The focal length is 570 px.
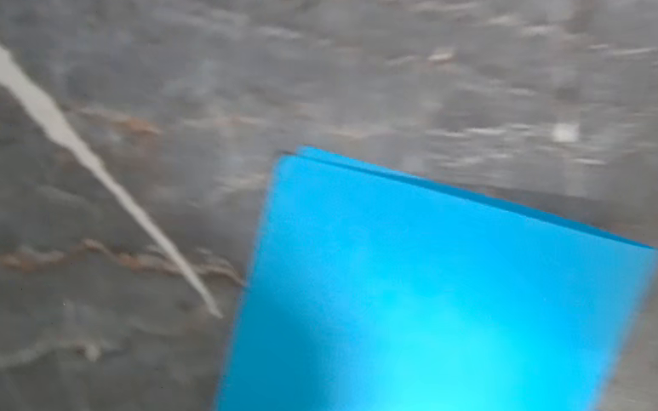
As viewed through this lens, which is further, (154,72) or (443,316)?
(443,316)

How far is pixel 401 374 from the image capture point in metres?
0.109

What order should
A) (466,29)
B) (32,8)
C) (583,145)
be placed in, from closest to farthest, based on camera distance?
(32,8) < (466,29) < (583,145)

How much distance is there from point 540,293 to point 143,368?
0.271 feet

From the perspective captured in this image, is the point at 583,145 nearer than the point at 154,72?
No

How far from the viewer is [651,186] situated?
0.440 ft

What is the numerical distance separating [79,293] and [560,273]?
0.314ft

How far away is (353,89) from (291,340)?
0.130 feet

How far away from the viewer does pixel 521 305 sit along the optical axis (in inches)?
4.73

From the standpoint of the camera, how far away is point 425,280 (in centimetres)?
10.5

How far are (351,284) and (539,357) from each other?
0.059 metres

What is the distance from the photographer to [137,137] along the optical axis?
7.7 cm

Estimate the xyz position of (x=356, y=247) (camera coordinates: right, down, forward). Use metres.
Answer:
(0.005, 0.007, 0.097)

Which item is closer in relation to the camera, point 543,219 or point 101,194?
point 101,194

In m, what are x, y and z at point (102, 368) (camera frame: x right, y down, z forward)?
(-0.031, 0.021, 0.083)

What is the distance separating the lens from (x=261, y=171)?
86 millimetres

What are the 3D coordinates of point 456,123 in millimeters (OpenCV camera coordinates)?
(23, -13, 100)

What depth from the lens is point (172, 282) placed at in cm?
8.4

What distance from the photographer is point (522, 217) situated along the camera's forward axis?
113mm

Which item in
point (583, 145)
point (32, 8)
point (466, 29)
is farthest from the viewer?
point (583, 145)

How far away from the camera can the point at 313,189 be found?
0.090 m

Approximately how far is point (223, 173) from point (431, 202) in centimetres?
3.8

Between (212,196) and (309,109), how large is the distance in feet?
0.060
